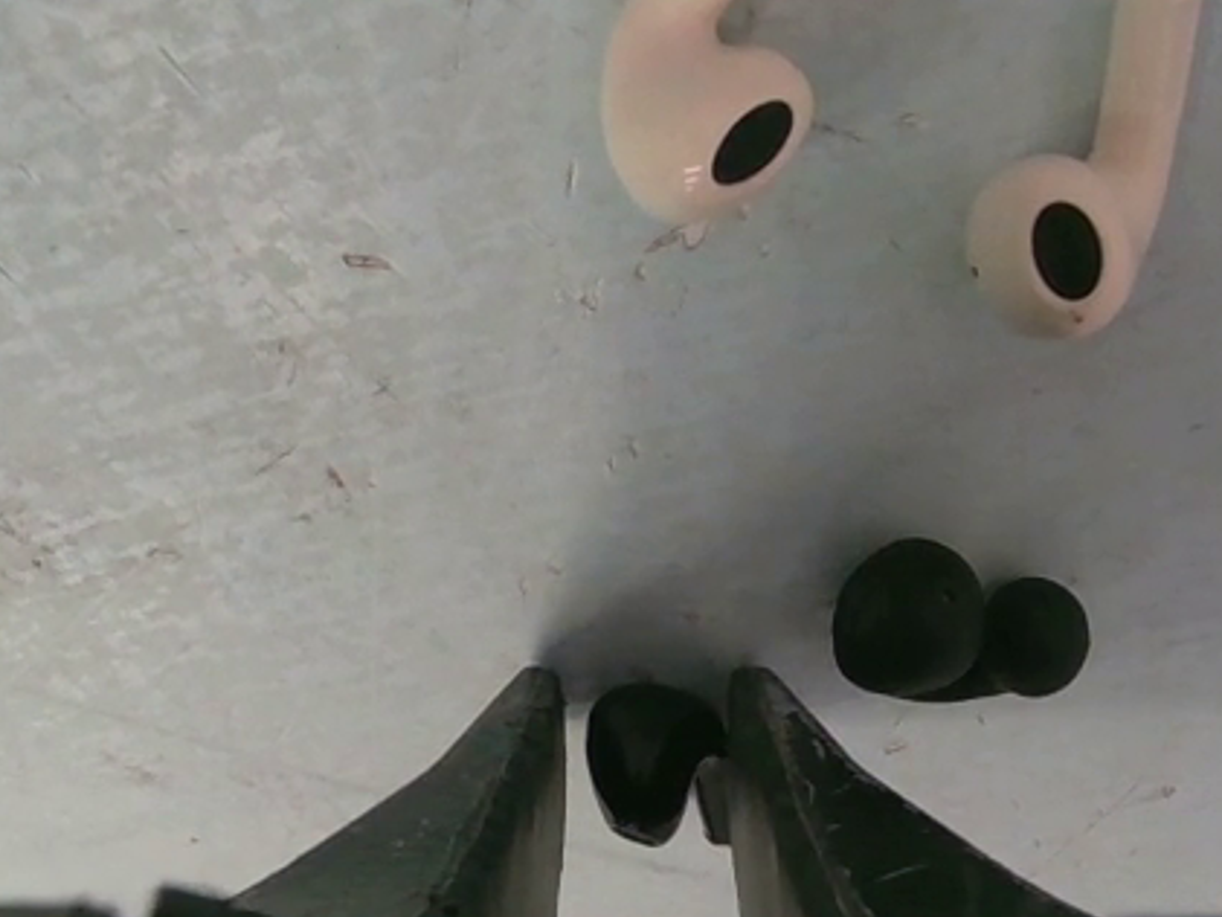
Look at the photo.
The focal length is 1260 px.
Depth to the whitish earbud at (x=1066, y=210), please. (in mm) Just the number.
94

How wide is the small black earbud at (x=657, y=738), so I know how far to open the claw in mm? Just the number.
14

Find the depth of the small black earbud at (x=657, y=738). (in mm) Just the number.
142

